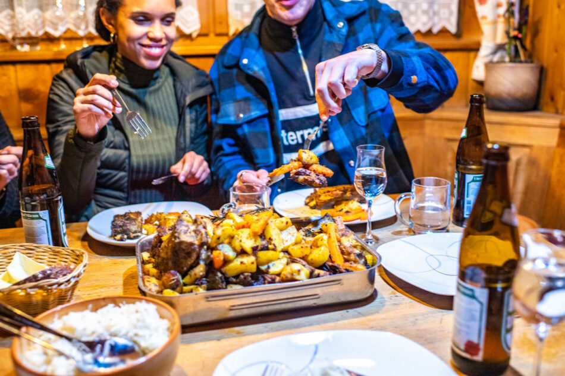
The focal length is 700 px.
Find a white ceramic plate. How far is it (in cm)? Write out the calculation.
Pixel: (338, 353)
Edge pixels: (227, 355), (452, 369)
Span in the image = sqrt((452 - 227)**2 + (369 - 355)**2) = 225 px
Physical span ~ 27.4 cm
Distance from the camera = focal length * physical span / span in the image = 700 * 27.4 / 225 = 85.2 cm
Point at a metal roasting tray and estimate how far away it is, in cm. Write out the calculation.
Pixel: (264, 294)
Edge pixels: (143, 294), (373, 287)
Span in the image = sqrt((373 - 143)**2 + (294 - 287)**2) = 230 px
Physical span ~ 30.7 cm
Distance from the camera = focal length * physical span / span in the image = 700 * 30.7 / 230 = 93.4 cm
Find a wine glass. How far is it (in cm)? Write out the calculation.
Pixel: (370, 179)
Edge pixels: (369, 243), (370, 145)
Span in the image = sqrt((370 - 369)**2 + (243 - 145)**2) = 98 px
Physical span ~ 16.6 cm
Distance from the camera = focal length * physical span / span in the image = 700 * 16.6 / 98 = 118.6 cm
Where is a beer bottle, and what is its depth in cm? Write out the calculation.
Pixel: (487, 275)
Edge pixels: (478, 375), (498, 145)
Span in the image = sqrt((498 - 478)**2 + (375 - 145)**2) = 231 px
Physical span ~ 27.5 cm
Distance from the camera = focal length * physical span / span in the image = 700 * 27.5 / 231 = 83.3 cm
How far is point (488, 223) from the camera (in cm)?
88.8
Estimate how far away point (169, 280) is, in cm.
92.1
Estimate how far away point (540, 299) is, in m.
0.767
